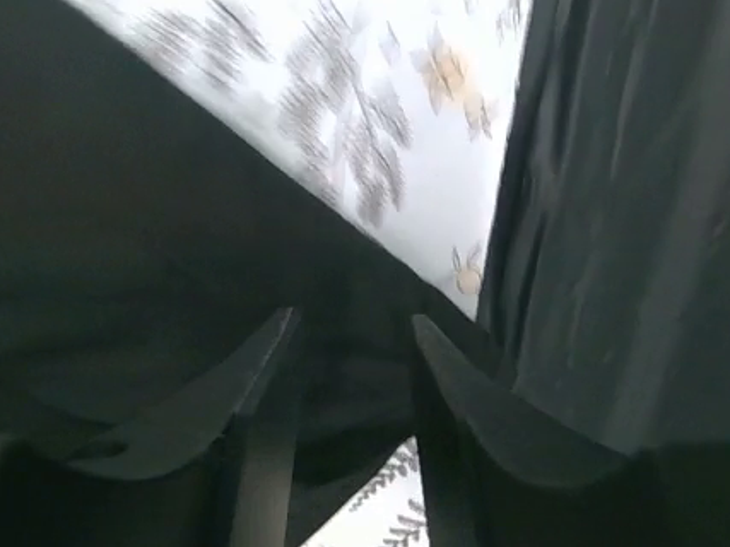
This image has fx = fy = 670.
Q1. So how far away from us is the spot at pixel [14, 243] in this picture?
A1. 7 in

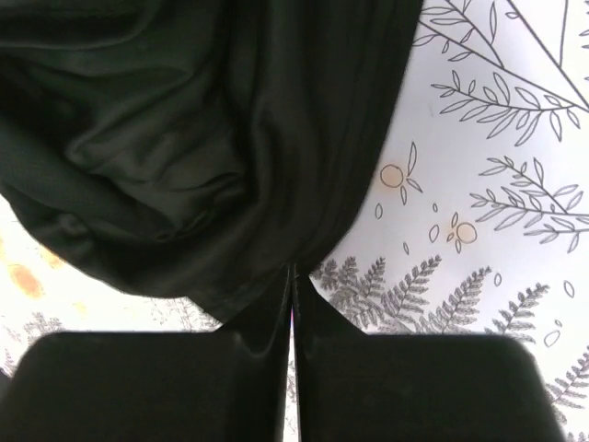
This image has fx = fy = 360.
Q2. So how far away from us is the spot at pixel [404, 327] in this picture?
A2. 6 in

